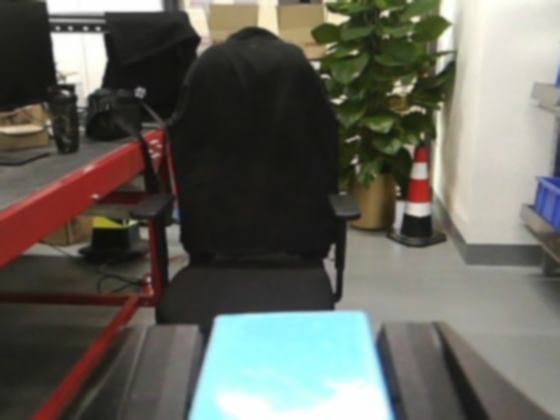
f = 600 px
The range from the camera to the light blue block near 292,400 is 0.3 feet.
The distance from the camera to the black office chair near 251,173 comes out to 6.2 feet.
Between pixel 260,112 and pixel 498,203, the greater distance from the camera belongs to pixel 498,203.
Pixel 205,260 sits 6.4 feet from the camera.
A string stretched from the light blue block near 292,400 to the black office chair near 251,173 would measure 6.0 feet.
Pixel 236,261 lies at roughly 6.4 feet from the camera.
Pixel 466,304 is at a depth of 8.0 feet.
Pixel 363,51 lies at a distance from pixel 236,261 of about 5.2 feet.
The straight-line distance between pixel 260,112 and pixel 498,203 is 4.5 feet.
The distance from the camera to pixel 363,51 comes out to 10.0 feet.
